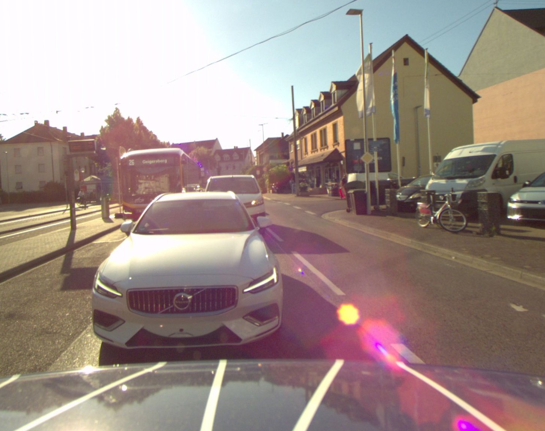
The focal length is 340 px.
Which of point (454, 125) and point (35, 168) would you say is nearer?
point (454, 125)

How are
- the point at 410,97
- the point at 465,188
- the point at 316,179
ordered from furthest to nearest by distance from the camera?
the point at 316,179 → the point at 410,97 → the point at 465,188

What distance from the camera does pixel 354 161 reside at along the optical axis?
29839 mm

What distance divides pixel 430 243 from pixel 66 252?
29.9 feet

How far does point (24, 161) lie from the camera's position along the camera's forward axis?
52.5m

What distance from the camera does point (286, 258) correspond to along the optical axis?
7.85 metres

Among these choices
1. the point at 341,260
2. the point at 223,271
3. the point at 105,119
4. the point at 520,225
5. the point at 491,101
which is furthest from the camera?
the point at 105,119

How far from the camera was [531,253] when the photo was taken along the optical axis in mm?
7670

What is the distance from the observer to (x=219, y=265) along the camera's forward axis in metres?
3.38

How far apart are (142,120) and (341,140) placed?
47.5 m

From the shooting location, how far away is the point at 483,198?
9138 mm

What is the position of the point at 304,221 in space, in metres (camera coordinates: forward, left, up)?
(14.76, -1.19, -0.22)

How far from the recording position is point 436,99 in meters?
30.7

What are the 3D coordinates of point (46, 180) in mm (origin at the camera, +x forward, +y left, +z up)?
(53574, 38917, 5824)

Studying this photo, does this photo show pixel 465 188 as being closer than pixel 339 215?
Yes

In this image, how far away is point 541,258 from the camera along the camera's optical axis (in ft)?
24.2

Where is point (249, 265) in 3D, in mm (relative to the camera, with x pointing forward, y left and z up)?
(3494, 264, -495)

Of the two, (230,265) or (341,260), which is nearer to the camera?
(230,265)

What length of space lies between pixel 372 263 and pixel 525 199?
5344mm

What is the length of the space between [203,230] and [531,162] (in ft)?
37.6

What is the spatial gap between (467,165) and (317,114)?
1021 inches

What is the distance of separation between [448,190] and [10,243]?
47.8 feet

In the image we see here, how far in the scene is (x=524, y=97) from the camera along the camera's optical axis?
114ft
